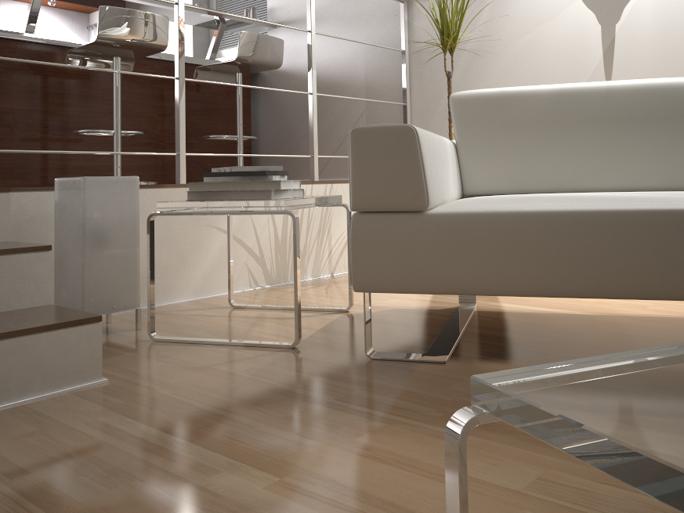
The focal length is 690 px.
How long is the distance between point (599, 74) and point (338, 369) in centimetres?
210

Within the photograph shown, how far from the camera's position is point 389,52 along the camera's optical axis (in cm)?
382

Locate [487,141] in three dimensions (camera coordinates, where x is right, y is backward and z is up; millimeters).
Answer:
(453, -2107, 355)

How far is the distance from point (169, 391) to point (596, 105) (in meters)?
1.44

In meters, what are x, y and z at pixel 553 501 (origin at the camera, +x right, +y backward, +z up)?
(0.29, -1.02, -0.33)

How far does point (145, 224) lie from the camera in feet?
8.34

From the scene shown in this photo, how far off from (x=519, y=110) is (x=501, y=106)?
0.06m

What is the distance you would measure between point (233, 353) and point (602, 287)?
3.09 feet

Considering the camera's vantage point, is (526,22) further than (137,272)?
Yes

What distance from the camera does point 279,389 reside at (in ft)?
5.10

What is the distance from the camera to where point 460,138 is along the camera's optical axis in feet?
7.01

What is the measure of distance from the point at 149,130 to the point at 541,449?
330 cm

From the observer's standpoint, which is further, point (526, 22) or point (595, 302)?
point (526, 22)

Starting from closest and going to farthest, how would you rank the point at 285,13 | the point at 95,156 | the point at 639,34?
the point at 639,34, the point at 95,156, the point at 285,13

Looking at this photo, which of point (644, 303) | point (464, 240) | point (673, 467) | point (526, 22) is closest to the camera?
point (673, 467)

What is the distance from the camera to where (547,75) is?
3.21 meters

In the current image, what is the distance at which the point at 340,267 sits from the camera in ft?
11.0

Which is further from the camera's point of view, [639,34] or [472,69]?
[472,69]

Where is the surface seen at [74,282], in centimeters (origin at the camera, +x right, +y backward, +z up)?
(-80, -208, -7)

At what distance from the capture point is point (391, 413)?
4.56ft

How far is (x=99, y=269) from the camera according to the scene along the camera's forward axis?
6.82ft

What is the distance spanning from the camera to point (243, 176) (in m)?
2.02

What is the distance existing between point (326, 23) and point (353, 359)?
2.87 m
